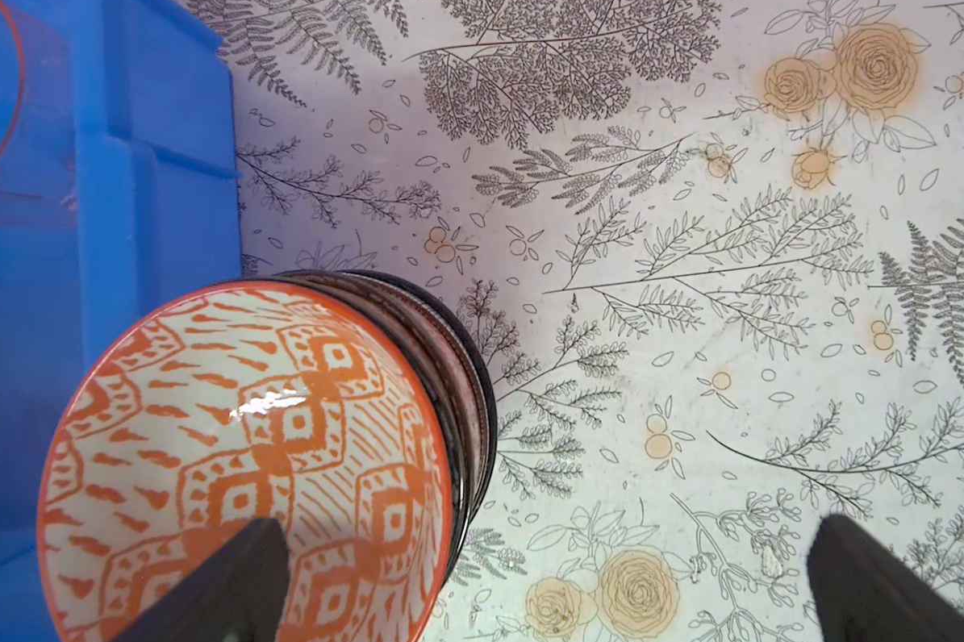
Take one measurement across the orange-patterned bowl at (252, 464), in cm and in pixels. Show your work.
True span ≈ 11.8 cm
Opposite edges: (60, 422), (445, 575)
Apparent span = √((445 - 60)² + (575 - 422)²) = 414 px
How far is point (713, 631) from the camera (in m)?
0.258
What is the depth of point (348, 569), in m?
0.186
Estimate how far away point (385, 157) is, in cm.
28.2
